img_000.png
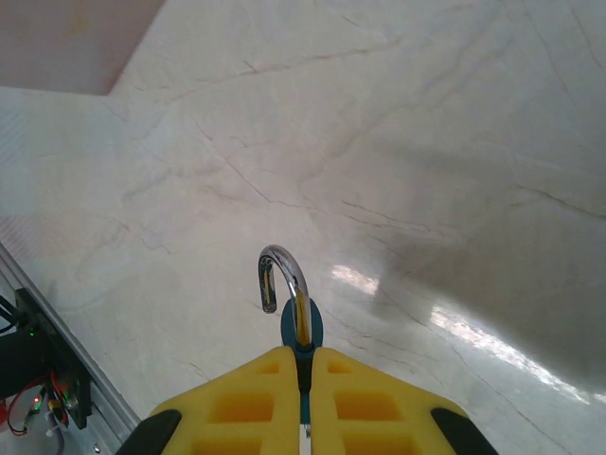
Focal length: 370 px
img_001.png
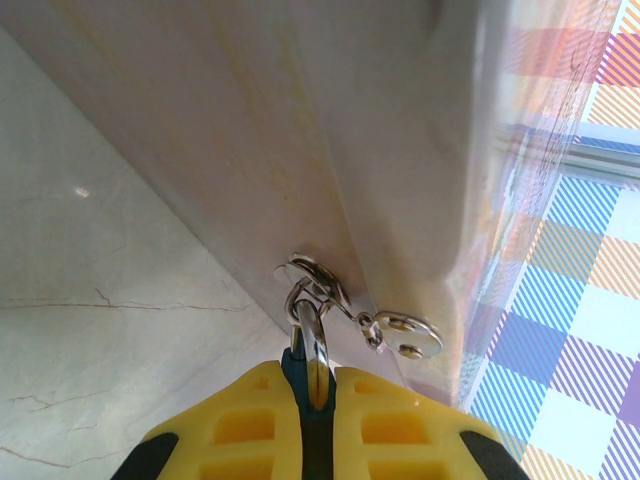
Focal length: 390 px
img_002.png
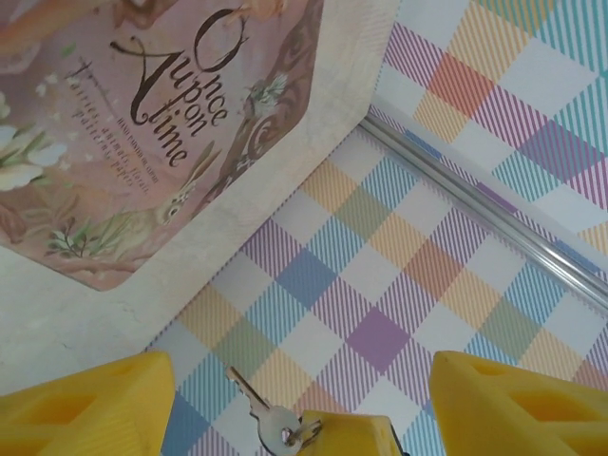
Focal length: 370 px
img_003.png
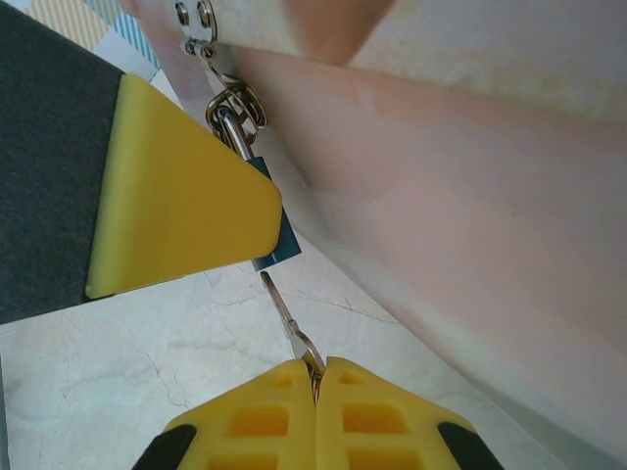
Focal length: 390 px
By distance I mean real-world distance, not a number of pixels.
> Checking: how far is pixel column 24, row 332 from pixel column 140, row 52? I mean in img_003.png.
Approximately 45.5 centimeters
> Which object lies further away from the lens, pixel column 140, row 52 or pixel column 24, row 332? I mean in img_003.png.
Pixel column 140, row 52
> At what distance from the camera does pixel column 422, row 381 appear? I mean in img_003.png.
Approximately 15.5 centimeters
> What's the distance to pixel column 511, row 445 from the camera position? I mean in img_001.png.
Approximately 58.4 centimeters
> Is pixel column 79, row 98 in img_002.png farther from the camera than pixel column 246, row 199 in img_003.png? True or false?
True
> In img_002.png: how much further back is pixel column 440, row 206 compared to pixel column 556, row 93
Approximately 28.8 centimeters
